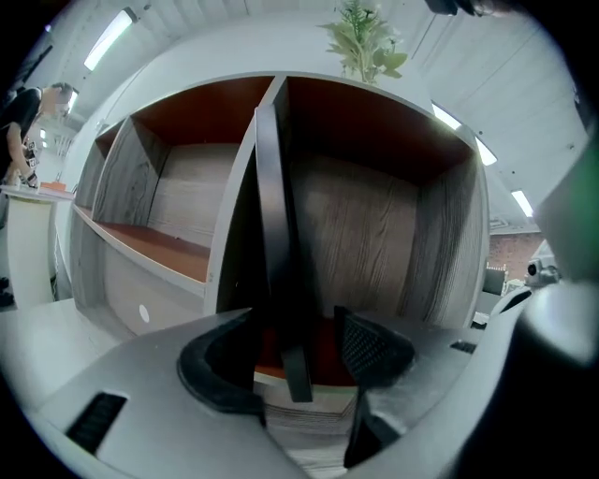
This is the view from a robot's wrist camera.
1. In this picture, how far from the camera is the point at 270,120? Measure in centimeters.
Looks like 8.0 centimeters.
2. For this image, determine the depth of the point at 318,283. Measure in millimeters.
221 millimeters from the camera.
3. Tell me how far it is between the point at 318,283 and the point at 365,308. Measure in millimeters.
Around 95 millimeters, point to point.
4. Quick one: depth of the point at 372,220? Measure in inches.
8.7 inches, roughly.
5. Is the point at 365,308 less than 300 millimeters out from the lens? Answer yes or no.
yes
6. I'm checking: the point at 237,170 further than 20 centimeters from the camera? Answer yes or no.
no
